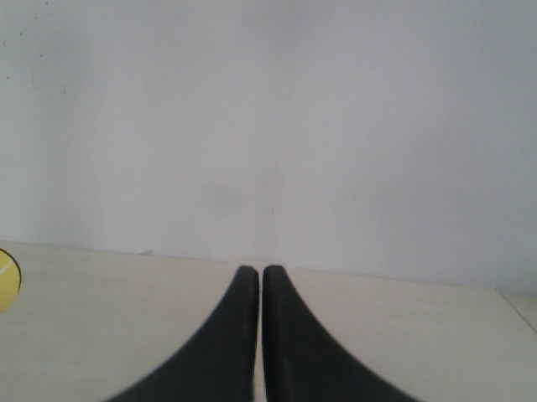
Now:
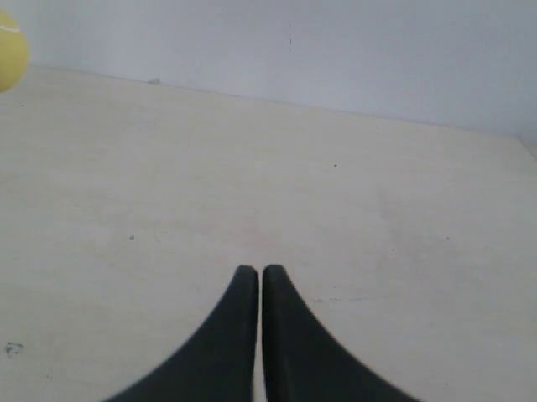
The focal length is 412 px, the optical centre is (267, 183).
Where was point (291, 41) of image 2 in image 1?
[273, 212]
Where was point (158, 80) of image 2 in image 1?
[150, 251]
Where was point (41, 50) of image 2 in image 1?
[42, 229]
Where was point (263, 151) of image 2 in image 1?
hidden
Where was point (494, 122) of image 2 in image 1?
[470, 277]
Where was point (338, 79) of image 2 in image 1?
[318, 243]
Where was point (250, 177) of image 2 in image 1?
hidden
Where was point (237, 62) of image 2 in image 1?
[224, 232]
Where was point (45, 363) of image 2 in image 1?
out of view
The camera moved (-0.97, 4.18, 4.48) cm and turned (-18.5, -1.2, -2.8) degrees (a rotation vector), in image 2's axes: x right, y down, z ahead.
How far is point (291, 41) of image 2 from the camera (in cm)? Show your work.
Match in image 1: (273, 212)
Lens distortion: small
Corrected for the turn = (273, 212) rotated by (18.5, 1.2, 2.8) degrees = (284, 77)
Disparity in y = 77 - 41 = 36 px
Pixels from centre = 77 - 183 = -106 px
Depth = (focal length · move down - pixels from centre · move ahead) / disparity = (412 · 4.18 - (-106) · 4.48) / 36 = (1722.16 - (-474.88)) / 36 = 2197.04 / 36 = 61.0 cm
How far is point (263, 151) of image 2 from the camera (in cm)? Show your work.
Match in image 1: hidden, so can't triangulate
Depth by eye ≈ 54.1 cm
